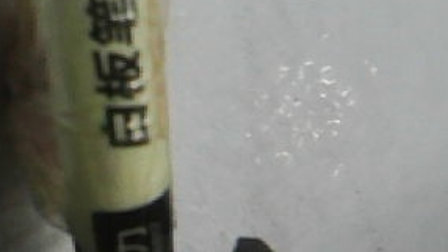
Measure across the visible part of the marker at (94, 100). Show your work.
Actual size ≈ 1.4 cm
Opposite edges: (53, 106), (163, 91)
Size in pixels = sqrt((163 - 53)^2 + (106 - 91)^2) = 111 px
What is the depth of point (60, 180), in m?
0.107
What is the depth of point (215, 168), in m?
0.148
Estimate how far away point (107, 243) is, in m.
0.098
